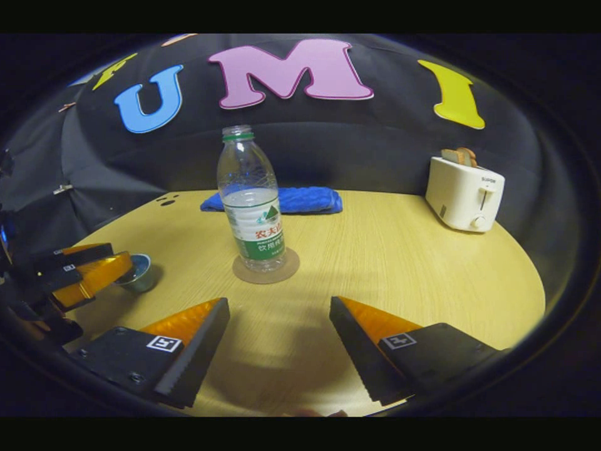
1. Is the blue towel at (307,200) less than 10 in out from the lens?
No.
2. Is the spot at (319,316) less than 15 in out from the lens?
Yes.
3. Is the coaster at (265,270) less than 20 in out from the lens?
Yes.
